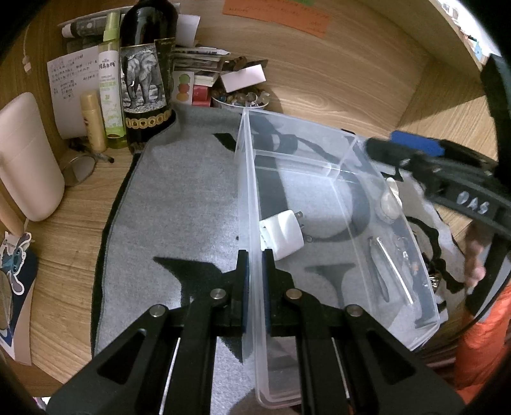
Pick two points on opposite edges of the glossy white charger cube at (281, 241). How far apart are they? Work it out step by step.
True span ≈ 3.7 cm
Edge pixels: (272, 215), (287, 256)
Apparent span = √((287 - 272)² + (256 - 215)²) = 44 px
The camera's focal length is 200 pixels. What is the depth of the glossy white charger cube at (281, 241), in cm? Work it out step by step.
Distance from the camera = focal length · true span / apparent span = 200 · 3.7 / 44 = 16.8 cm
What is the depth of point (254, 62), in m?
0.279
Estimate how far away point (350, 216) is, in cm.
24.1
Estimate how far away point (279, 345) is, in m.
0.132
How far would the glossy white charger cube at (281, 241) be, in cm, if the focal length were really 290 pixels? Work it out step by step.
Distance from the camera = focal length · true span / apparent span = 290 · 3.7 / 44 = 24.4 cm
